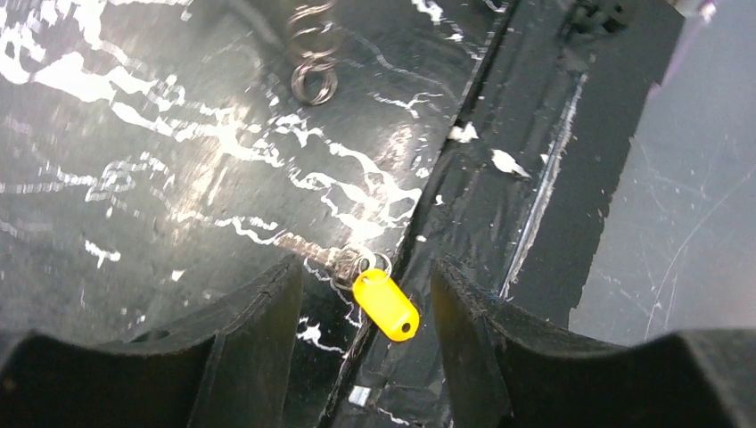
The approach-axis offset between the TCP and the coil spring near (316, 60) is 4.8in.
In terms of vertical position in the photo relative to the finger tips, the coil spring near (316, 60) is further up.
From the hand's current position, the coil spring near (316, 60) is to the left.
